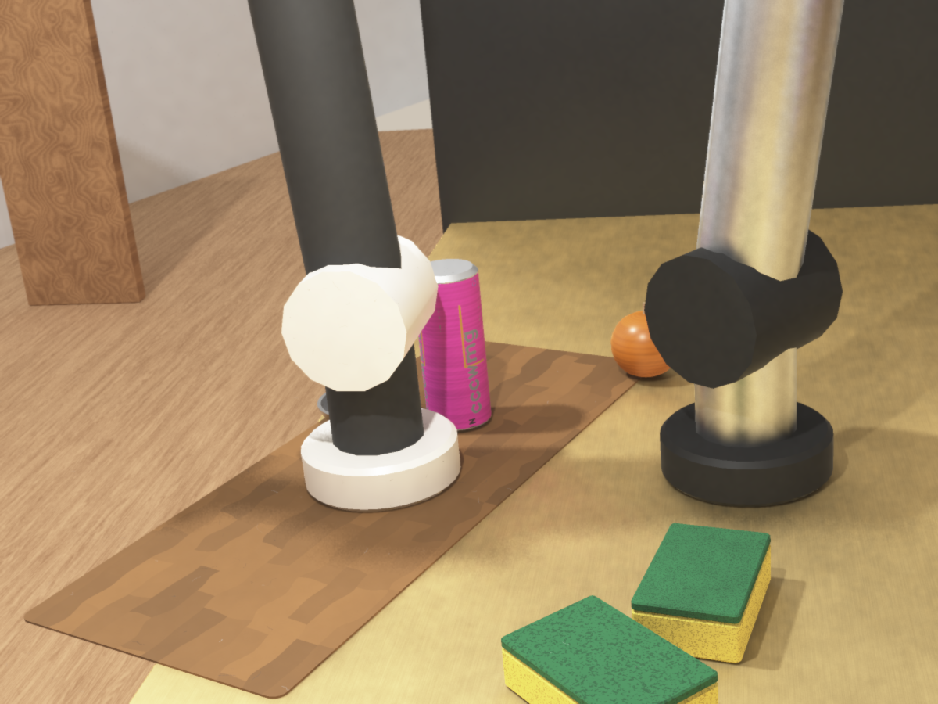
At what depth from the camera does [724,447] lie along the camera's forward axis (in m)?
0.94

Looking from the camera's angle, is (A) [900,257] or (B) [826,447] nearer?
(B) [826,447]

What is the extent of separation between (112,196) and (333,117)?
9.118 feet

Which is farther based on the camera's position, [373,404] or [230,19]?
[230,19]

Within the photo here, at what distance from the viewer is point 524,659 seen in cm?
72.7

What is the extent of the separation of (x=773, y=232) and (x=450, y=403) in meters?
0.32

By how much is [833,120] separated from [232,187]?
352.6cm

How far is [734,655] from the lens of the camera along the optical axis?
29.60 inches

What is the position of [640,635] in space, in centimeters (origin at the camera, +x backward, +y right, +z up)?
(-73.3, 9.5, -15.6)

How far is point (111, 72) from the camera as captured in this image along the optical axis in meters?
4.59

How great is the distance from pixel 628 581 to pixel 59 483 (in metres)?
1.96

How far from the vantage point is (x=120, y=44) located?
4.61m

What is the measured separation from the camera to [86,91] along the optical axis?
342.4 cm

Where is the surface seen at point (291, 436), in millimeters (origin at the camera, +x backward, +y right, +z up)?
(-2699, -359, -171)

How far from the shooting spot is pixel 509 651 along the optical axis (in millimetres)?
738

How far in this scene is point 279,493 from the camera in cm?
100.7

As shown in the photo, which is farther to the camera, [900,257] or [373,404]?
[900,257]
